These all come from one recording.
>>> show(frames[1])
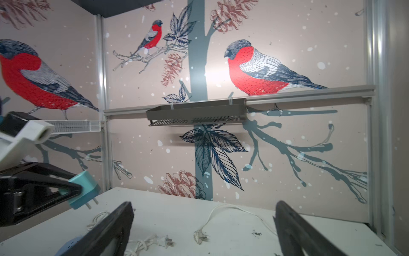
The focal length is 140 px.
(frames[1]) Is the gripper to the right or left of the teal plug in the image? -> Right
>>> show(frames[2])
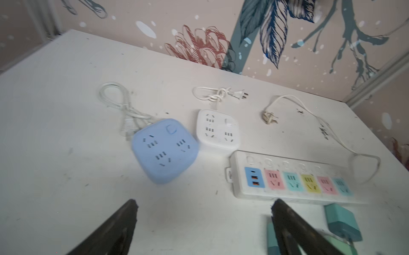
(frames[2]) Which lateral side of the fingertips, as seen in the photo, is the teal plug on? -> Right
